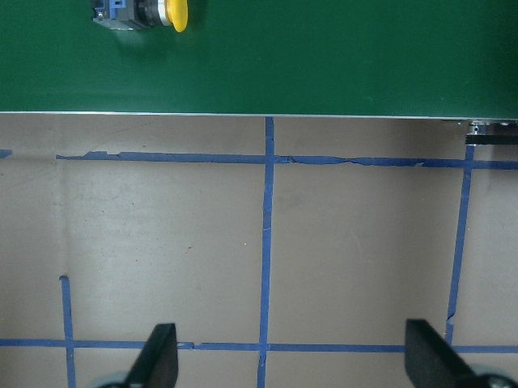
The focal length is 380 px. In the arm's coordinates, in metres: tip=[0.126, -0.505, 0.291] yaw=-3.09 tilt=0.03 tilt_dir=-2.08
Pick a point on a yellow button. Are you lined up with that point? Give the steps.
Yellow button: at (148, 14)
Going straight down, the gripper lands at: (267, 220)
Gap right in the picture ≈ -0.104 m
Gap up in the picture ≈ 0.203 m
Picture right, in the arm's axes = (cos(yaw), sin(yaw)) = (cos(-3.09), sin(-3.09)) = (-0.999, -0.052)
Picture up, in the arm's axes = (-sin(yaw), cos(yaw)) = (0.052, -0.999)
Move = gap right * picture right + gap up * picture up = -0.104 * (-0.999, -0.052) + 0.203 * (0.052, -0.999) = (0.114, -0.197) m
Goal = tip + move = (0.126, -0.505) + (0.114, -0.197) = (0.240, -0.702) m
Distance to move = sqrt(0.114^2 + (-0.197)^2) = 0.228 m
Lined up (within 0.02 m)? 0.228 >= 0.02, so no
